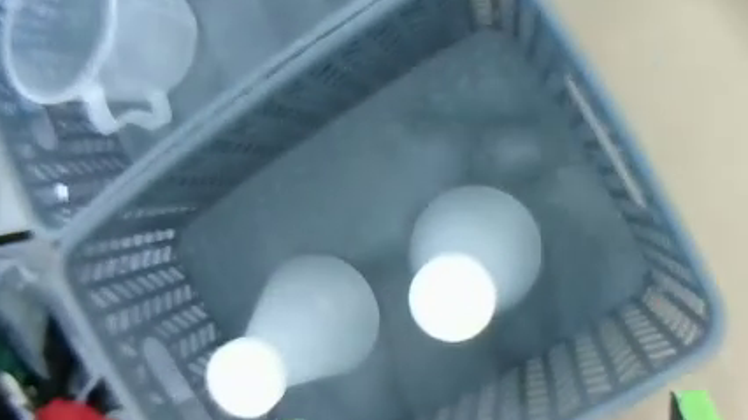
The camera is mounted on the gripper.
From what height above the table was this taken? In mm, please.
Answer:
418mm
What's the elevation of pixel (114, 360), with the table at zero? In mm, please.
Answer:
127mm
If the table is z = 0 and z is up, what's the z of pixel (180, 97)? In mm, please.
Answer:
15mm
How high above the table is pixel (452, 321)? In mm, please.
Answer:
150mm
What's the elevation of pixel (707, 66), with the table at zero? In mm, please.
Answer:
0mm
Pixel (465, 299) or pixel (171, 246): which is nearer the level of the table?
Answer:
Pixel (171, 246)
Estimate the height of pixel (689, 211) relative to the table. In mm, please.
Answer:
0mm
